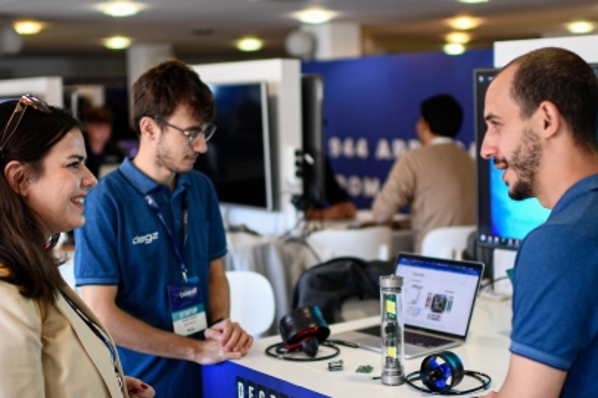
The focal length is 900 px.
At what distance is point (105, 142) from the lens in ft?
23.3

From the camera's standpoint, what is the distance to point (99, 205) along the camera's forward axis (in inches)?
86.9

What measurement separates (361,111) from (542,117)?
719 centimetres

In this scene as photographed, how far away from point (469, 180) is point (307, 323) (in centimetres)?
292

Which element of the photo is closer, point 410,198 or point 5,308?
point 5,308

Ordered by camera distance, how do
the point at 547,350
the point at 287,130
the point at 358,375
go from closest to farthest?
the point at 547,350
the point at 358,375
the point at 287,130

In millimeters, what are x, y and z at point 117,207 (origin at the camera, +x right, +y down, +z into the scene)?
(-445, 20, 2213)

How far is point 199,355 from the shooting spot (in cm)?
227

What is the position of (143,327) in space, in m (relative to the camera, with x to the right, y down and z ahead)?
(-0.37, 0.31, 2.16)

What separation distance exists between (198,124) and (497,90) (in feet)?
3.25

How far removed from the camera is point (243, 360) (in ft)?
7.47

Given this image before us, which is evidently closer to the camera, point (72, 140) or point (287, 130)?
point (72, 140)

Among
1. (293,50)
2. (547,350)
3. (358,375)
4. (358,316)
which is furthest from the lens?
(293,50)

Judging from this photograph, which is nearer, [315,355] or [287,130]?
[315,355]

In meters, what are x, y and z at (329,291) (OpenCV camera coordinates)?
(0.12, 0.36, 3.46)

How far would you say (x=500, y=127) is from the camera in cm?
148

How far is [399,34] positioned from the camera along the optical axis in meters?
10.6

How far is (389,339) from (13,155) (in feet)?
3.17

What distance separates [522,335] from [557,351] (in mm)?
59

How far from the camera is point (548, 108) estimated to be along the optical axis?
1415 mm

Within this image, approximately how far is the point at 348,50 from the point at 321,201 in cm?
501

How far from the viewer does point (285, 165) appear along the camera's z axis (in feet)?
14.9

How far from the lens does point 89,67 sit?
14686 millimetres
